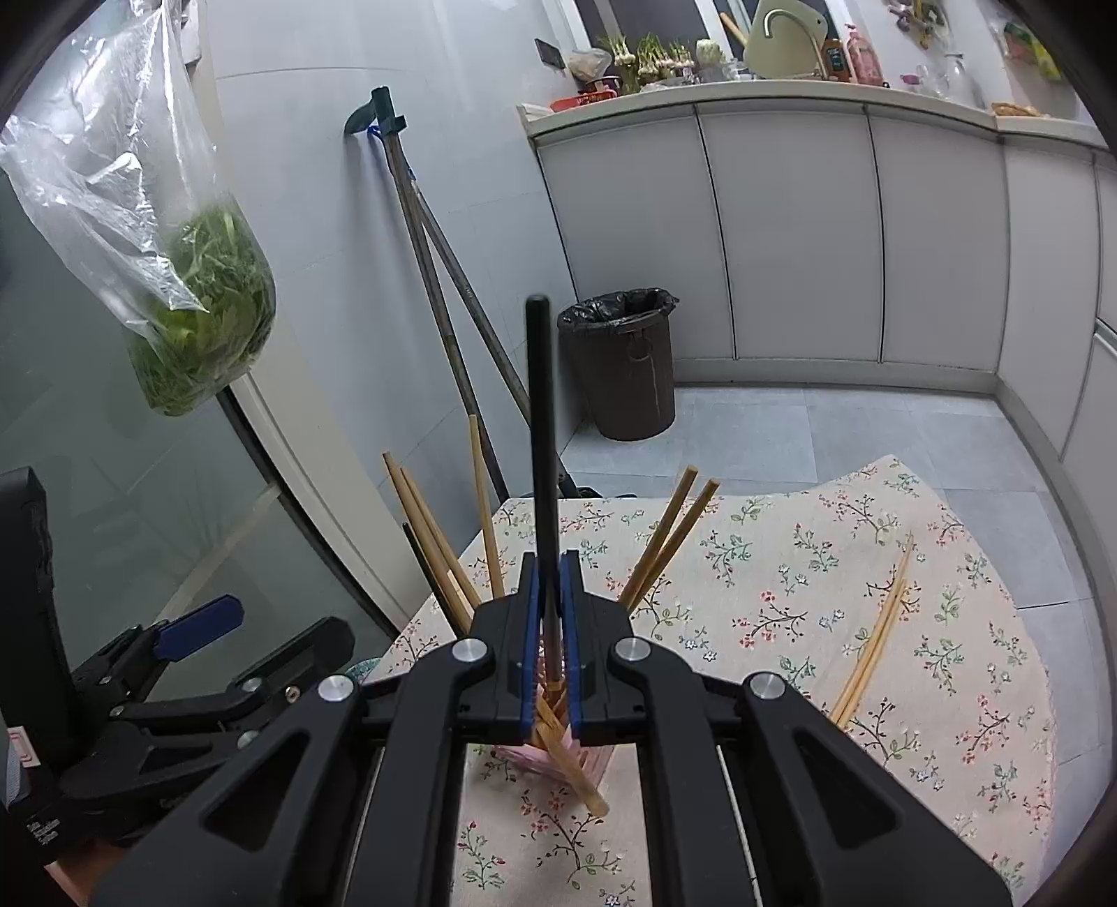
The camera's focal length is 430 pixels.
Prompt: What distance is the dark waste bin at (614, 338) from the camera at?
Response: 841 millimeters.

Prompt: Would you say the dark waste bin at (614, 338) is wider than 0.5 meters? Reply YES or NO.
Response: NO.

